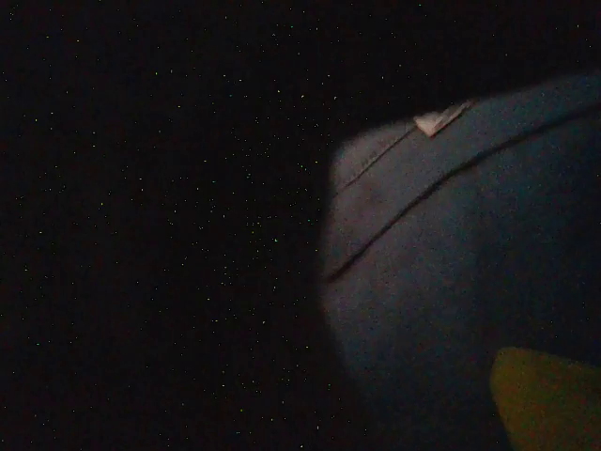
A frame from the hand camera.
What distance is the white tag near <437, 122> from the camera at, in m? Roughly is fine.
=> 0.13
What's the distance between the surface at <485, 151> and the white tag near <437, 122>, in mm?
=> 20
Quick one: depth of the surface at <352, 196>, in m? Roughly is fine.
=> 0.14
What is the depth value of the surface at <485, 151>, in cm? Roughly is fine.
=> 12
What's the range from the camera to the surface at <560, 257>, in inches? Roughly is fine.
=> 4
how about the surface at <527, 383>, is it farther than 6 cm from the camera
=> yes
